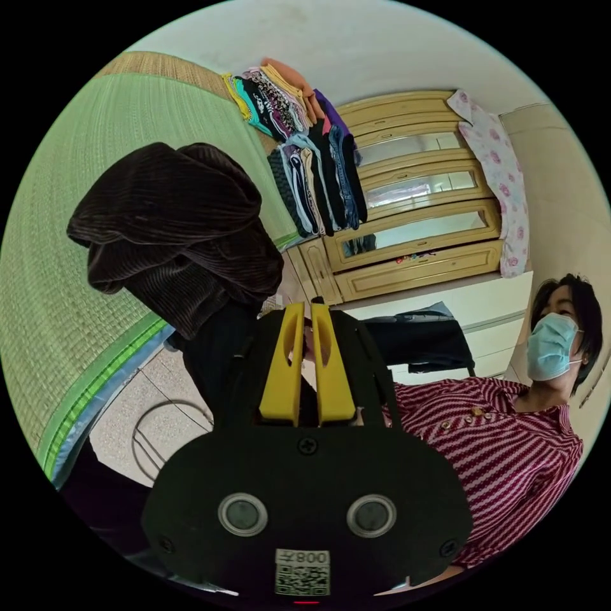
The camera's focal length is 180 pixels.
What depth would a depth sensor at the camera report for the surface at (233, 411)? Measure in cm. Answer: From the viewpoint of this photo, the surface at (233, 411) is 6.1 cm away.
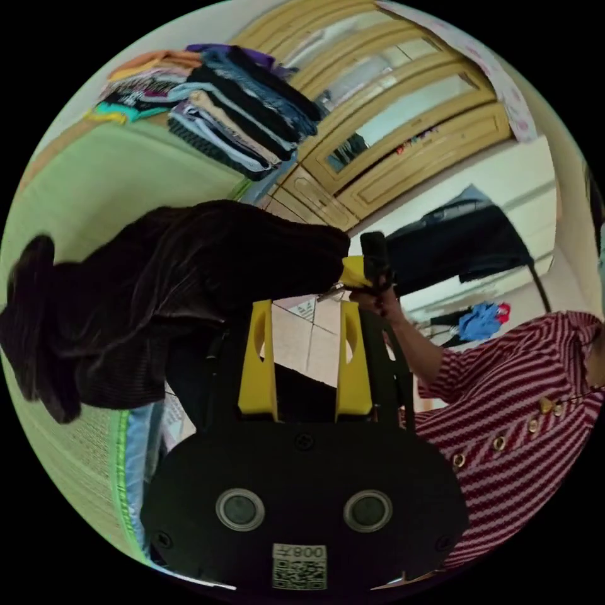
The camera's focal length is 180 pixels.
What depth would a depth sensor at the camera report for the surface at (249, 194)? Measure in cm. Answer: From the viewpoint of this photo, the surface at (249, 194) is 45.5 cm away.
